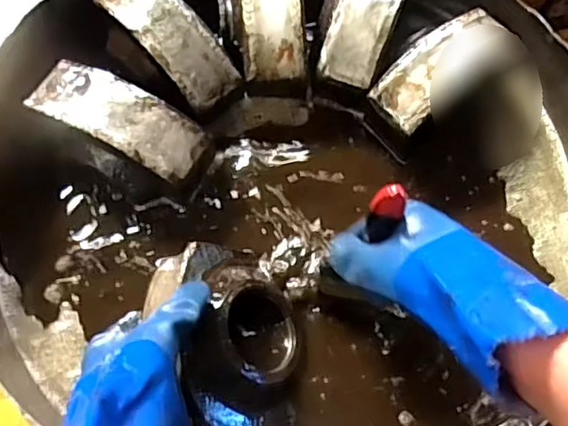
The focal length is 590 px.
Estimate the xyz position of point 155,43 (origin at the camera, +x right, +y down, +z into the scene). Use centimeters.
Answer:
(-11.9, -15.8, 57.4)

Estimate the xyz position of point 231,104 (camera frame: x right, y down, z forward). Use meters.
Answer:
(-0.052, -0.110, 0.613)

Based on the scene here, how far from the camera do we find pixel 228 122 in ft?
2.006

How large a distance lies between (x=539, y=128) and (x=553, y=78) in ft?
0.188

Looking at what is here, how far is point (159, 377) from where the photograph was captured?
39.6cm

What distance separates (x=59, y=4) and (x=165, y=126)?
0.166 meters

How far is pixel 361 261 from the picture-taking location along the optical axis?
0.454 metres

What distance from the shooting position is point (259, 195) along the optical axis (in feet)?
1.933

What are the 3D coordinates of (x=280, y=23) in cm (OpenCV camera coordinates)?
(-0.3, -18.6, 59.2)

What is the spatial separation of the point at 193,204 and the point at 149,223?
4.5 centimetres

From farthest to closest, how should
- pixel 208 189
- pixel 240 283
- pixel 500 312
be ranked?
pixel 208 189 > pixel 240 283 > pixel 500 312

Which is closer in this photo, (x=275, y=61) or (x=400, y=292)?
(x=400, y=292)

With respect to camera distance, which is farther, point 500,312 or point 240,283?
point 240,283

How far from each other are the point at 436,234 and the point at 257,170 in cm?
22.1

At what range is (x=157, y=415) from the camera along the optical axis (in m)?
0.378

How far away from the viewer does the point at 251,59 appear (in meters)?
0.589

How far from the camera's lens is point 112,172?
55.9 centimetres

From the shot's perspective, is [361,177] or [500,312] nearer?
[500,312]

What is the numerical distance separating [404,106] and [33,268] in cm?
38.3

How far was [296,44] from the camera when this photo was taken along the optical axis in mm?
591

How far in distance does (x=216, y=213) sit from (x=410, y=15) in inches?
13.69

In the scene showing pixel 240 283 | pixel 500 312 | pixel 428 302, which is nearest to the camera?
pixel 500 312

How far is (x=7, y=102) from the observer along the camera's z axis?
557mm
